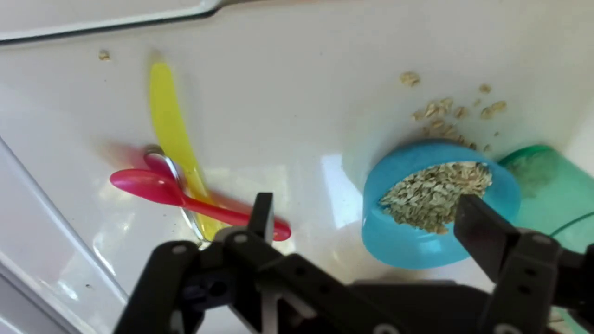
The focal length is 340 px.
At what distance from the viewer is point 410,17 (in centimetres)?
21.1

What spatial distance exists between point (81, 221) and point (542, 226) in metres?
0.377

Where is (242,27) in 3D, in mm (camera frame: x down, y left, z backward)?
(-87, 35, -209)

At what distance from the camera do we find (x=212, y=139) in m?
0.256

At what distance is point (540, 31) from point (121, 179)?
304 mm

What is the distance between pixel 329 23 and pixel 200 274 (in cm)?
16.8

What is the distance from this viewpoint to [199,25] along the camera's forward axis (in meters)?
0.207

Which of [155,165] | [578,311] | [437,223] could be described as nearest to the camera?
[578,311]

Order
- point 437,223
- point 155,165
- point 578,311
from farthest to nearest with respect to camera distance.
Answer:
point 437,223 → point 155,165 → point 578,311

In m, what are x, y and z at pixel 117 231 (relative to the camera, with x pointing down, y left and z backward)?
(0.059, 0.170, -0.318)

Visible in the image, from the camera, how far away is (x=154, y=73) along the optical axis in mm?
222

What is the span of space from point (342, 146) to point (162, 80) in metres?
0.138

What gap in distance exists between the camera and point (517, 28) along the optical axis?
220mm

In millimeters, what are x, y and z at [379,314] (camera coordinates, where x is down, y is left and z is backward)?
(32, -17, -73)

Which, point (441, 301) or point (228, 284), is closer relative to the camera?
point (441, 301)

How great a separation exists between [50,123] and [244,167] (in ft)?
0.459

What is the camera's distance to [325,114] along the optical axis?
249 millimetres

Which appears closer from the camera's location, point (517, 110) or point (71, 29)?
point (71, 29)

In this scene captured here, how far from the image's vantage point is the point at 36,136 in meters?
0.249

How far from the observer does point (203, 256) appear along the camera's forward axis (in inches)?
4.40

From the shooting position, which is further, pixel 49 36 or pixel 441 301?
pixel 49 36

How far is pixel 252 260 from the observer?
101 millimetres

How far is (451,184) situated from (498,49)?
108mm
